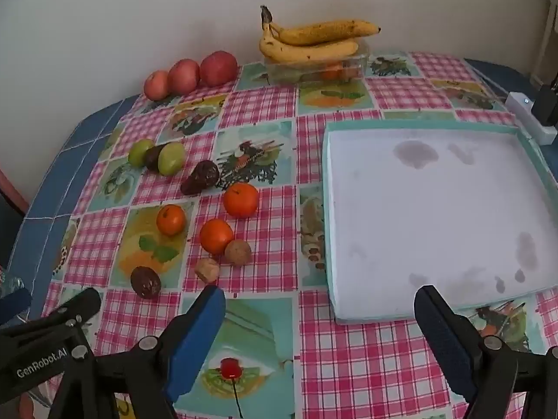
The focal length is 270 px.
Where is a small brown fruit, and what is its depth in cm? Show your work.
Location: (238, 252)
Endpoints: (224, 252), (251, 252)
Size in pixels = 251 - 224 = 27 px
True size ≈ 2.6 cm
Distance from the camera = focal length · true size / size in pixels = 270 · 2.6 / 27 = 26.0 cm
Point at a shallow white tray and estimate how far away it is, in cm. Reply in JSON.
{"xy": [457, 207], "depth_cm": 26.8}
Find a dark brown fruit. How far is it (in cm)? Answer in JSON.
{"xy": [145, 281], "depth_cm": 22.5}
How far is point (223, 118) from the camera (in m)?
0.39
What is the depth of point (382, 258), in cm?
24.5
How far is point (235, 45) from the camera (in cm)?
48.0
